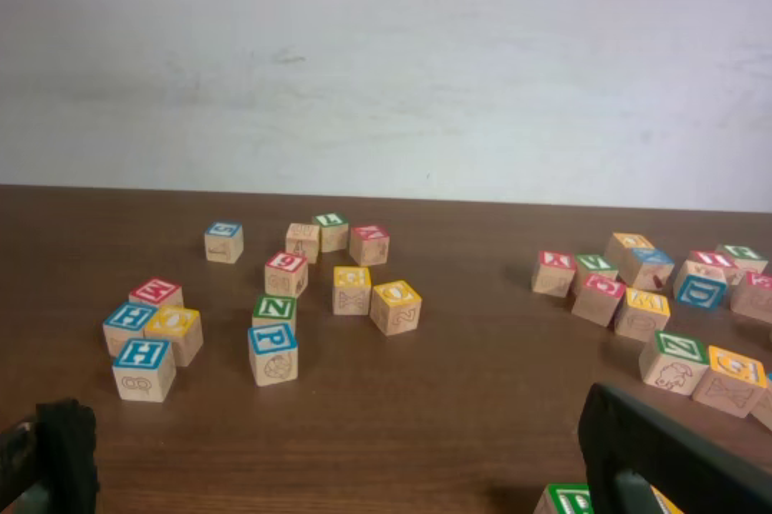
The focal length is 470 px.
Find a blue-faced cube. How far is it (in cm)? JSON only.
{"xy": [142, 364], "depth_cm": 30.0}
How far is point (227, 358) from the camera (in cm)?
35.1
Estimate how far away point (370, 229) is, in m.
0.478
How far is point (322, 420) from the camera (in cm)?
30.5
